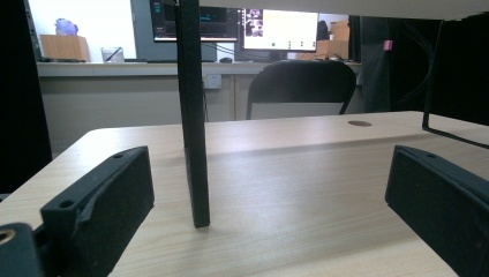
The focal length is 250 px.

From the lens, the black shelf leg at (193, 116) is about 18 cm away.
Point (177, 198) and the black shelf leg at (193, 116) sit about 11 cm from each other.
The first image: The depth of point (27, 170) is 110 cm.
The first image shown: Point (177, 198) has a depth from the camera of 25 cm.
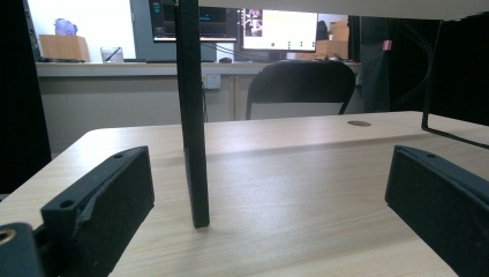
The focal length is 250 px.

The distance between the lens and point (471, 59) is 119 cm.
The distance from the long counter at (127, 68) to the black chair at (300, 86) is 97 cm.
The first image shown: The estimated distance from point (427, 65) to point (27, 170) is 208 cm.
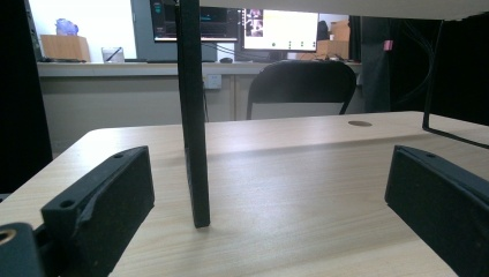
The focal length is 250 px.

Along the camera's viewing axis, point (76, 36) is 359 cm out.
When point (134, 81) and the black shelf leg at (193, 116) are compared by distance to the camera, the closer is the black shelf leg at (193, 116).
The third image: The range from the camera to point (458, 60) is 125 cm.
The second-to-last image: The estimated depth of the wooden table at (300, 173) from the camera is 31 cm.
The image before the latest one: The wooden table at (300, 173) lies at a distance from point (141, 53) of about 434 cm.
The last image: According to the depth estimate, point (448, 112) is 131 cm from the camera.
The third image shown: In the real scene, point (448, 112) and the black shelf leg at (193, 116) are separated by 159 cm, point to point.
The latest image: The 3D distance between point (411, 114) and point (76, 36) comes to 435 cm.
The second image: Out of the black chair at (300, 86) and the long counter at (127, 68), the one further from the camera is the long counter.
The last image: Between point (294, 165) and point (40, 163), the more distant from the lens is point (40, 163).
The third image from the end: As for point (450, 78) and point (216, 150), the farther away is point (450, 78).
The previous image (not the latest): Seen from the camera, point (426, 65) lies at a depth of 138 cm.
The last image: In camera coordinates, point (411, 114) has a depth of 64 cm.
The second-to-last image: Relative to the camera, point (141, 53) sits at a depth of 402 cm.
